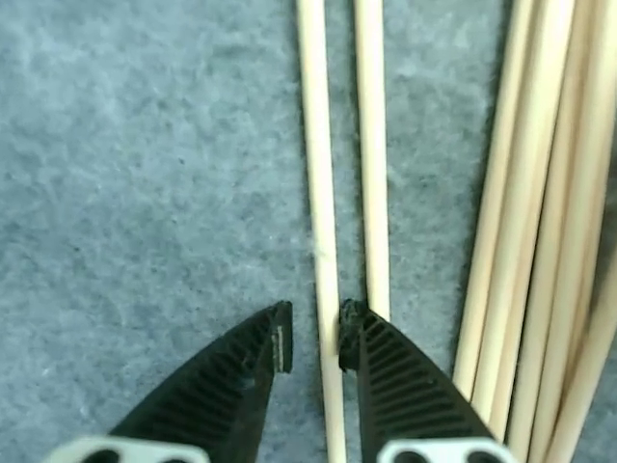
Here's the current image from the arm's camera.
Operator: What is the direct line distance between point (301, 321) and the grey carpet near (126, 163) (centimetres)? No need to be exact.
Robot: 6 cm
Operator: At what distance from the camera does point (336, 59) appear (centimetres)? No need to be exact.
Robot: 10 cm
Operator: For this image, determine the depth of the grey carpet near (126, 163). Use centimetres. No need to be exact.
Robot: 11 cm
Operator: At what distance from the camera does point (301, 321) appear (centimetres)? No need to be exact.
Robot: 12 cm
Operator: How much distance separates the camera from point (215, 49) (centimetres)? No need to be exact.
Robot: 10 cm
